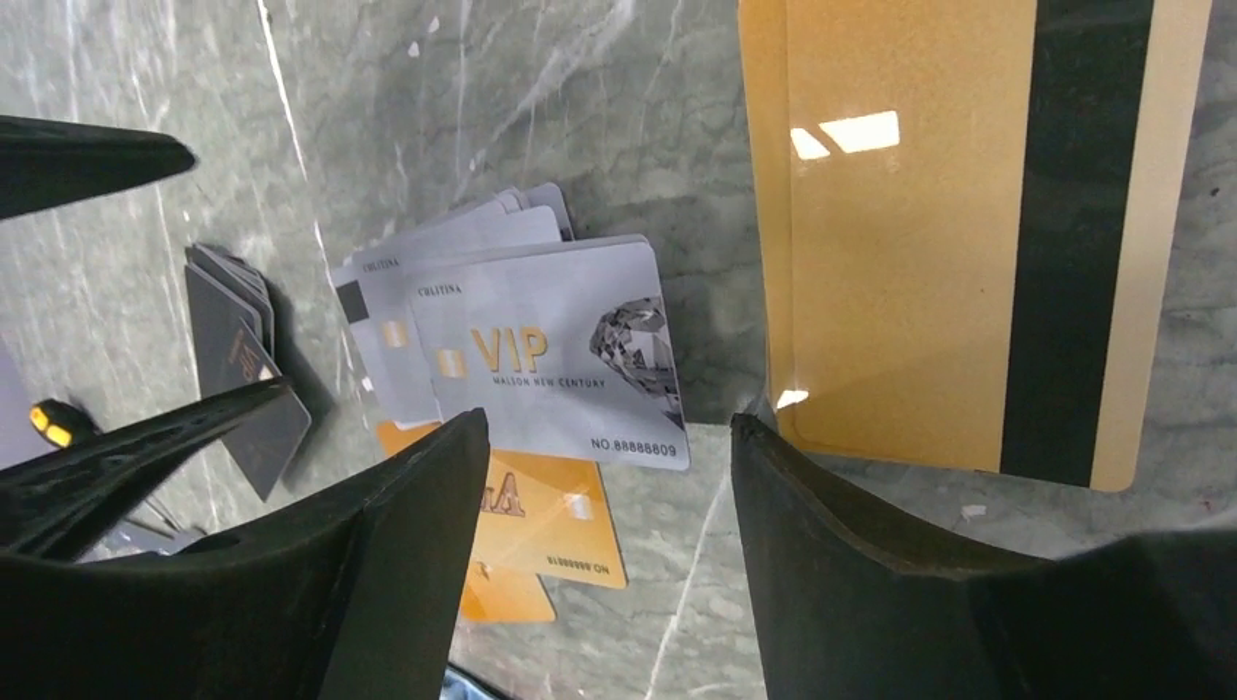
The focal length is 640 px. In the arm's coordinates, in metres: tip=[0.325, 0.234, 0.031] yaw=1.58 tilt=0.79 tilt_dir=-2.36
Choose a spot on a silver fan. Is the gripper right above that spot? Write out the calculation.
Silver fan: pixel (540, 358)
Going straight down, the gripper lands at: (620, 417)
Gap right in the picture ≈ -0.025 m
Gap up in the picture ≈ 0.010 m
Picture right, in the arm's axes = (cos(yaw), sin(yaw)) = (cos(1.58), sin(1.58)) = (-0.009, 1.000)
Picture up, in the arm's axes = (-sin(yaw), cos(yaw)) = (-1.000, -0.009)
Move = gap right × picture right + gap up × picture up = -0.025 × (-0.009, 1.000) + 0.010 × (-1.000, -0.009) = (-0.010, -0.025) m
Target = tip + move = (0.325, 0.234) + (-0.010, -0.025) = (0.315, 0.209) m
Length of the move = √((-0.010)² + (-0.025)²) = 0.027 m
Lined up (within 0.02 m)? 0.027 ≥ 0.02, so no
